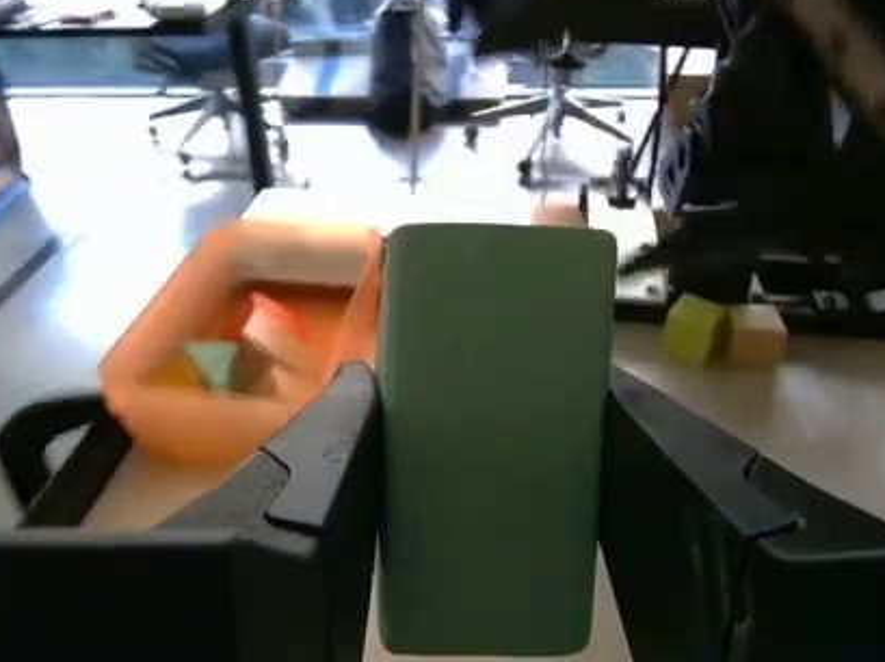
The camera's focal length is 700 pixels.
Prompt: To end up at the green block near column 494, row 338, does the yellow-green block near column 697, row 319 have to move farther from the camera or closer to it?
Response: Closer.

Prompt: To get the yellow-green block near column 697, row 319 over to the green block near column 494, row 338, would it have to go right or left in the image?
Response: Left.

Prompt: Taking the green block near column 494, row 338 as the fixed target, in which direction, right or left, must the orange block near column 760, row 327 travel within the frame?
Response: Left.

